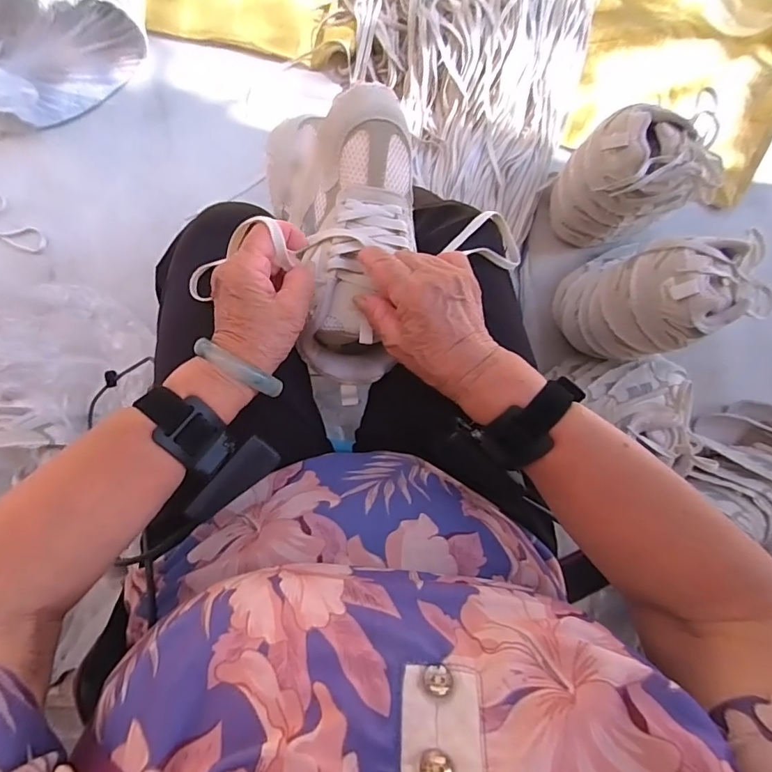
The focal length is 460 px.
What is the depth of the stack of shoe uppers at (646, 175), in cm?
68.1
